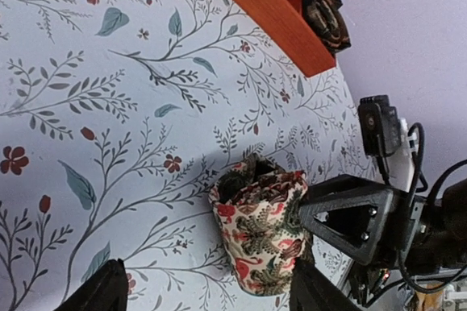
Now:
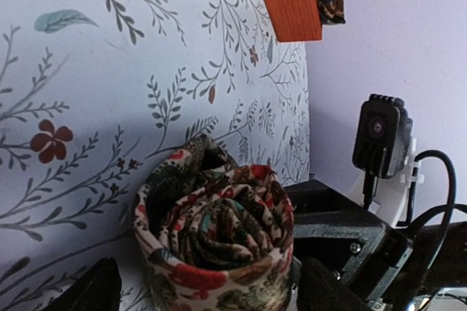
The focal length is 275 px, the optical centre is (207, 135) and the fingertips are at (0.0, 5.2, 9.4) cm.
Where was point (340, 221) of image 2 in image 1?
[353, 194]
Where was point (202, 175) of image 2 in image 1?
[258, 177]
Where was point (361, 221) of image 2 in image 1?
[371, 191]
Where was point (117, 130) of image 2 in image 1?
[202, 156]
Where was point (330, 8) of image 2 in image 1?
[333, 40]
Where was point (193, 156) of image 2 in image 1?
[248, 165]
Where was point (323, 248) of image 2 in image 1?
[352, 218]
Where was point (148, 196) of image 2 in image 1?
[220, 185]
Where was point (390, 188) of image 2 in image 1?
[398, 162]
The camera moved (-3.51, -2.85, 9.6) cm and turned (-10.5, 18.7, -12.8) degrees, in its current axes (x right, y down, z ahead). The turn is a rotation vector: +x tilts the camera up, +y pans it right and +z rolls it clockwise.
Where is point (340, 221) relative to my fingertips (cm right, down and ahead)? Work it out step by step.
Match in image 1: (353, 194)
Lens distortion: significant, but it mostly cancels in the depth
Without the rotation = (353, 194) rotated by (10.5, -18.7, 12.8) degrees = (241, 157)
Parallax in x = 241 - 340 = -99 px
Pixels from centre = 241 - 207 = 34 px
Depth = (focal length · move right - pixels from centre · move ahead) / parallax = (275 · (-3.51) - 34 · 9.6) / (-99) = (-965.25 - 326.4) / (-99) = -1291.65 / (-99) = 13.0 cm
Right of the camera ≈ 7.1 cm
Down from the camera ≈ 4.6 cm
Offset = (right, down, depth) - fingertips = (7.1, 4.6, 13.0) - (0.0, 5.2, 9.4) = (7.1, -0.6, 3.6) cm
Between the fingers? no
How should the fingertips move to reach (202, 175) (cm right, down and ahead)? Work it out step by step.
Match in image 1: (258, 177)
Lens distortion: small
Without the rotation = (258, 177) rotated by (10.5, -18.7, 12.8) degrees = (163, 126)
Parallax in y = 126 - 175 = -49 px
Pixels from centre = 126 - 135 = -9 px
Depth = (focal length · move down - pixels from centre · move ahead) / parallax = (275 · (-2.85) - (-9) · 9.6) / (-49) = (-783.75 - (-86.4)) / (-49) = -697.35 / (-49) = 14.2 cm
Right of the camera = (x - centre x) · depth / focal length = (202 - 207) · 14.2 / 275 = -0.3 cm
Down from the camera = (y - centre y) · depth / focal length = (175 - 135) · 14.2 / 275 = 2.1 cm
Offset = (right, down, depth) - fingertips = (-0.3, 2.1, 14.2) - (0.0, 5.2, 9.4) = (-0.3, -3.1, 4.8) cm
Between the fingers? no
